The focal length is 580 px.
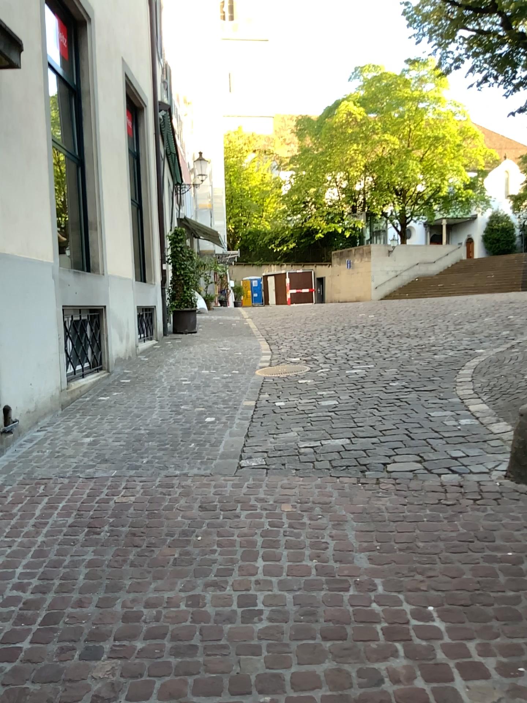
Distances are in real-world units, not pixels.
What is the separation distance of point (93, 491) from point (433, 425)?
8.50ft

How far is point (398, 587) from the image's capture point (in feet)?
7.89

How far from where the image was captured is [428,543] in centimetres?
276

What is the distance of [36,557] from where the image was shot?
2.79 metres

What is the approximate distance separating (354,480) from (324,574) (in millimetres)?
1151

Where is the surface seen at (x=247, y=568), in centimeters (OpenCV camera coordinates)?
(-7, 101, 261)

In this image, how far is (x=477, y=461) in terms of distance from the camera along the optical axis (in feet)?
12.9

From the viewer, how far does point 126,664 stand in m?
2.01

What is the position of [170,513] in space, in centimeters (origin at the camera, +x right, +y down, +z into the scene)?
(-51, 94, 323)

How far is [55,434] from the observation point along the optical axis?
4.64 metres

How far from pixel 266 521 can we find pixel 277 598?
728 mm

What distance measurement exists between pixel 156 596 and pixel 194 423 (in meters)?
2.53

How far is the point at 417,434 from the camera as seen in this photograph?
4.43 metres

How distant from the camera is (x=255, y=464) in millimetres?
4055

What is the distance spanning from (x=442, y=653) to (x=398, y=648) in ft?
0.48

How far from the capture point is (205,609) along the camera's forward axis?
2311 mm

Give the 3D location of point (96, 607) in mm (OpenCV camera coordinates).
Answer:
(-675, 1067, 2361)
